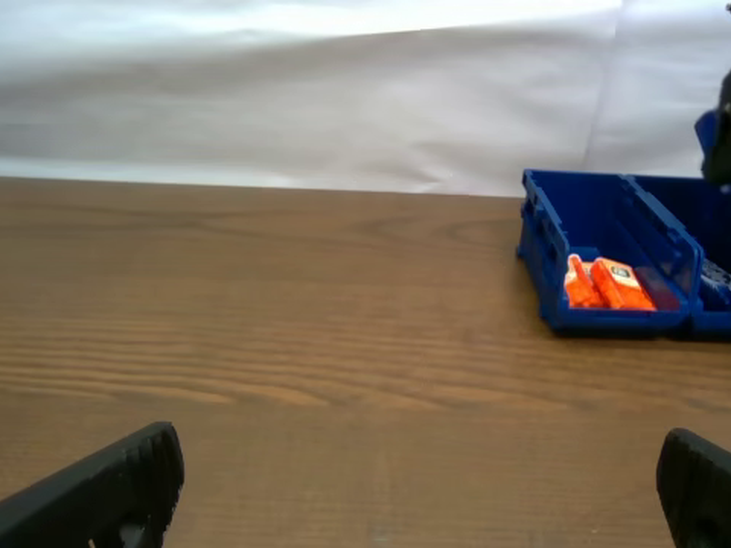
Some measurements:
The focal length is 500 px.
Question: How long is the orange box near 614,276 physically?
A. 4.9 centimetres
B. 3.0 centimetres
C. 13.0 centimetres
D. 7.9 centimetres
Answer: A.

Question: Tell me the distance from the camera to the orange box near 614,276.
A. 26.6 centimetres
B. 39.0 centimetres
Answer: B.

